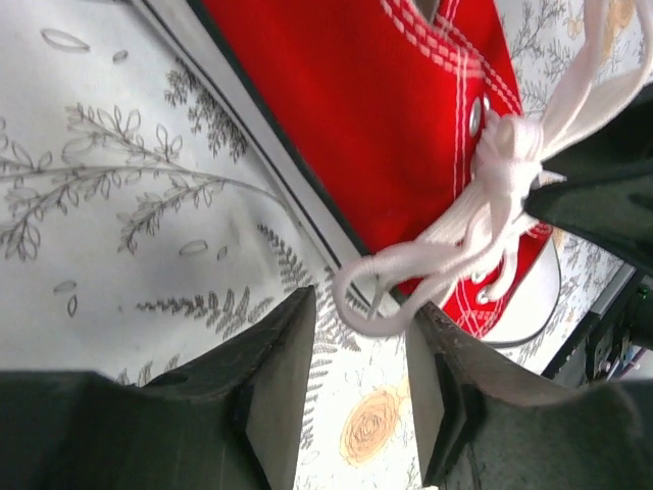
Which one's nearer, pixel 287,332 or pixel 361,251?
Pixel 287,332 is nearer.
Which one's nearer, pixel 206,357 or pixel 95,212?
Pixel 206,357 is nearer.
Which one's nearer, pixel 165,275 or pixel 1,346?
Pixel 1,346 is nearer.
Please determine how far apart pixel 361,251 and pixel 589,247 are.
That's roughly 11.3 inches.
